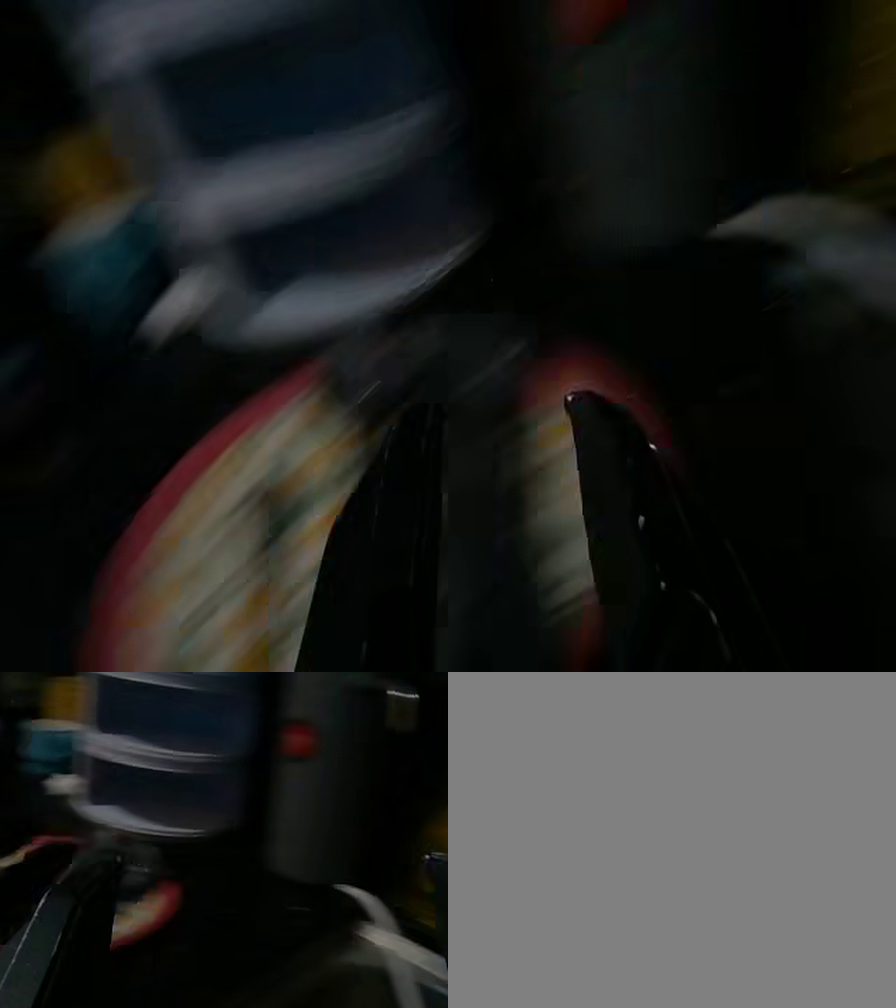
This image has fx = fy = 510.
1. Range to pixel column 285, row 861? (Unit: inches) Number only.
22.5
2. Is pixel column 117, row 726 less than 10 inches away from where the picture was taken? Return a boolean.
false
3. Distance of pixel column 267, row 834 from the lens? (Unit: inches) Number only.
23.5
